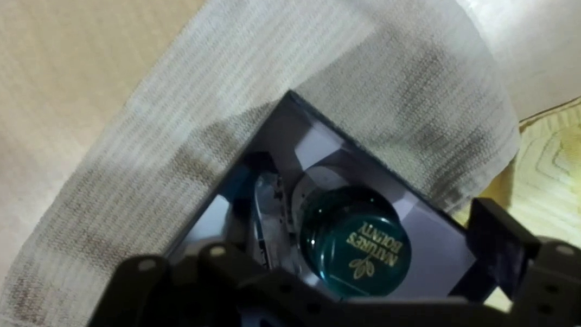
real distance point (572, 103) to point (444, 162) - 9.7 centimeters.
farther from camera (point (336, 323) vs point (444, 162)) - Point (444, 162).
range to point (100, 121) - 26.3 centimeters.
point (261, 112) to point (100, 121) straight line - 10.6 centimeters.
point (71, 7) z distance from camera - 25.1 centimeters.
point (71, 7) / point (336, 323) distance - 26.0 centimeters.
